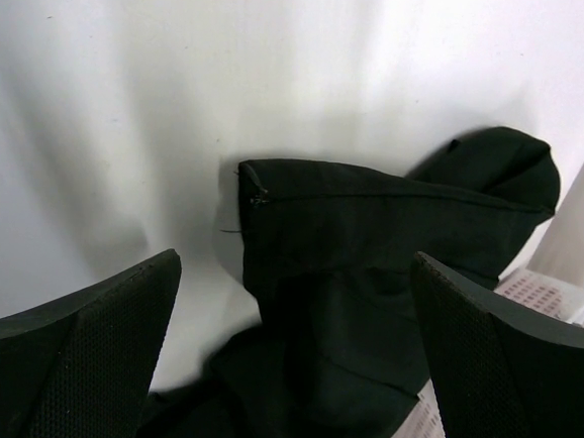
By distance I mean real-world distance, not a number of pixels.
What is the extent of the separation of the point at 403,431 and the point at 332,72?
524mm

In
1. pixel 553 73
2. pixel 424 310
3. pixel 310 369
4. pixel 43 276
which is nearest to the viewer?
pixel 424 310

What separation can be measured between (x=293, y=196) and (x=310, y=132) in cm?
4.7

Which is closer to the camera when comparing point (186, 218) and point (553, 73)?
point (186, 218)

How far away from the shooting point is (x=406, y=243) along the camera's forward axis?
0.202 meters

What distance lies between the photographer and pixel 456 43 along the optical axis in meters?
0.231

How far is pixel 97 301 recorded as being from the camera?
3.81 inches

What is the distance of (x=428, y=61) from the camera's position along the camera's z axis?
22.6 centimetres

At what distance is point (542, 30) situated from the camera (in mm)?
278

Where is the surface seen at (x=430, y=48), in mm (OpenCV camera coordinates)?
(80, -98, 222)

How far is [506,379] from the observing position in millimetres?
74

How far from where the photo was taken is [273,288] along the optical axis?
24.5 centimetres

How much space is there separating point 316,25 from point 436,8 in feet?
0.266

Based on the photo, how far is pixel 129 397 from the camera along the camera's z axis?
112 mm

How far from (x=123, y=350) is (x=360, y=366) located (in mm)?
152

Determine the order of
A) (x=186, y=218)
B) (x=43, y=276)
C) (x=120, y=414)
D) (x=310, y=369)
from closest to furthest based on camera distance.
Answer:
(x=120, y=414) → (x=43, y=276) → (x=186, y=218) → (x=310, y=369)

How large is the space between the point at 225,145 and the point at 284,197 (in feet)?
0.119

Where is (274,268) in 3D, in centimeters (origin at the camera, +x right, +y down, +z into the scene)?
(-0.8, 2.4, 18.9)

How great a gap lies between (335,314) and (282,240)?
68mm

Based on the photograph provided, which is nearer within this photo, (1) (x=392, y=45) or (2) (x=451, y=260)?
(1) (x=392, y=45)

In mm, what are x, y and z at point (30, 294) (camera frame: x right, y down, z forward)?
(-107, 31, 167)

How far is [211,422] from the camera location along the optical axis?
23.3 centimetres

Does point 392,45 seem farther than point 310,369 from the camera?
No
